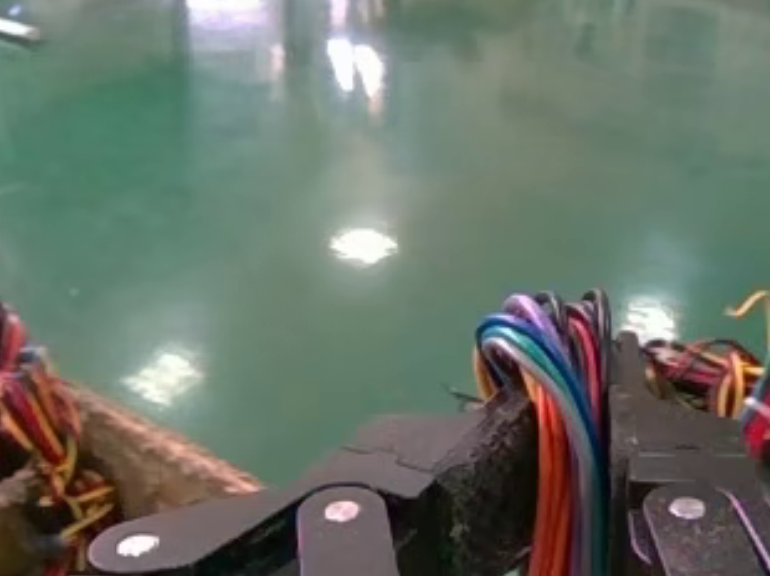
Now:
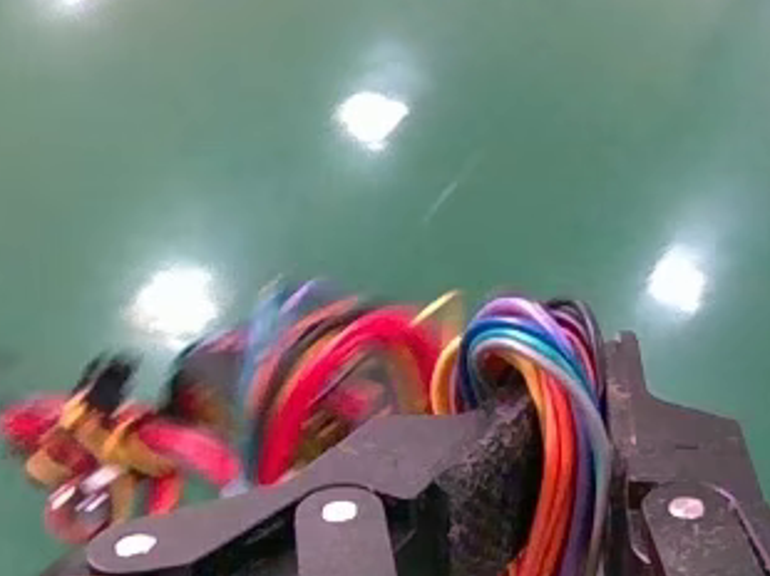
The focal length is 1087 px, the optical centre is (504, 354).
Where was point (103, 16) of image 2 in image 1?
[413, 258]
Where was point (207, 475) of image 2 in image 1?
hidden
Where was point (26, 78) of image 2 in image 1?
[357, 317]
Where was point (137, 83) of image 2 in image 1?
[448, 308]
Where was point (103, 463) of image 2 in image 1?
hidden
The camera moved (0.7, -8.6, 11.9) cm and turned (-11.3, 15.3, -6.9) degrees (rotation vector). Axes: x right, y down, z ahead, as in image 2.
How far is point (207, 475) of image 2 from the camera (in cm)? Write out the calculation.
In image 1: hidden, so can't triangulate
Depth ≈ 31.6 cm
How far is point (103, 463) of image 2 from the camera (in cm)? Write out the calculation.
In image 1: hidden, so can't triangulate
Depth ≈ 32.5 cm
